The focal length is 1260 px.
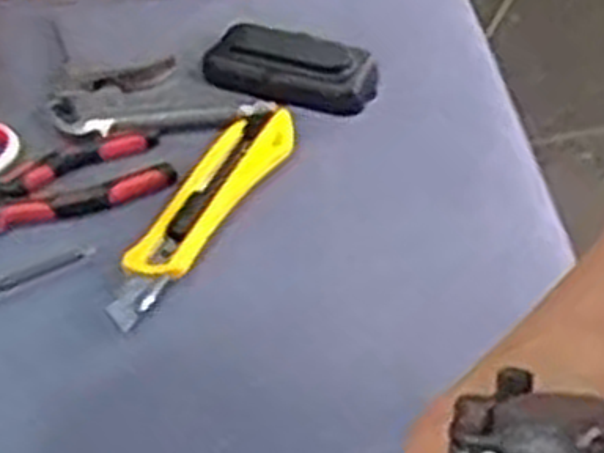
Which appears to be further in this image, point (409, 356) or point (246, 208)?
point (246, 208)

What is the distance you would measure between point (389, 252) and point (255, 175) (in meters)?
0.093

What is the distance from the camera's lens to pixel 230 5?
85.6 centimetres

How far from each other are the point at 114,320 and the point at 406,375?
0.157 metres

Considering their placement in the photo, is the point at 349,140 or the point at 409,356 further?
the point at 349,140

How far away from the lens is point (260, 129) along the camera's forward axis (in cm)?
75.4

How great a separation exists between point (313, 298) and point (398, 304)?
0.046m

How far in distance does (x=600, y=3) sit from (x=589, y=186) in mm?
402

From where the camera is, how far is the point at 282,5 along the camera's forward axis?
2.830 feet

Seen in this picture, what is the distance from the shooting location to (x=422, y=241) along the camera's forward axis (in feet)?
2.312

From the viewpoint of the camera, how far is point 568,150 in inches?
75.36

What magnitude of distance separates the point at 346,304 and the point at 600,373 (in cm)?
39.4

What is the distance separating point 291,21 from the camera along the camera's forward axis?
33.10 inches

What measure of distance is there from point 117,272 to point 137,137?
0.348 ft

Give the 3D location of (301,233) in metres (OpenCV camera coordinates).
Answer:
(0.000, 0.004, 0.710)

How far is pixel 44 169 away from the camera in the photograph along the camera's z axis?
763 mm

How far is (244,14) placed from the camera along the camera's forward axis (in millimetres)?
849

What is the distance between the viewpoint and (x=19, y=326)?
2.237 ft

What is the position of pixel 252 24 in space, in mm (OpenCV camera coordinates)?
(-33, -134, 836)

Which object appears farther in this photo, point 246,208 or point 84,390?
point 246,208

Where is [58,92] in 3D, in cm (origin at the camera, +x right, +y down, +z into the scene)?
(-15.3, -8.5, 80.7)
